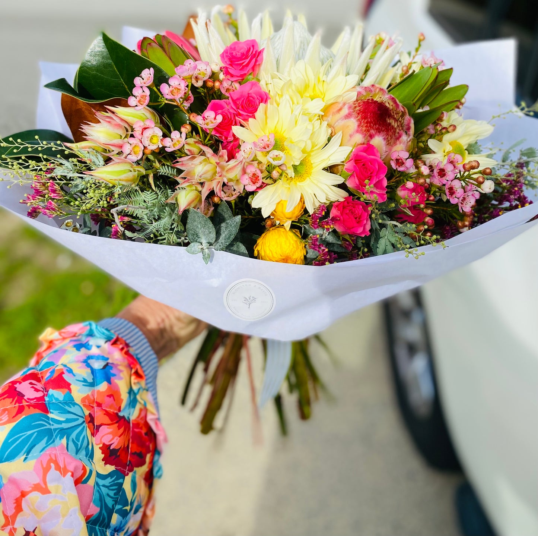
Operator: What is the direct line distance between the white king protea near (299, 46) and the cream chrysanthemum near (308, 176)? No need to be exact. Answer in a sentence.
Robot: The direct distance between the white king protea near (299, 46) and the cream chrysanthemum near (308, 176) works out to 117 millimeters.
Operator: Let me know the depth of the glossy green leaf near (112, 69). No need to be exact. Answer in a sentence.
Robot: Along the camera's viewing axis, the glossy green leaf near (112, 69) is 536 millimeters out.
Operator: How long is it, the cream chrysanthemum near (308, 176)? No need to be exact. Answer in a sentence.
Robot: At full length, the cream chrysanthemum near (308, 176) measures close to 81 millimeters.
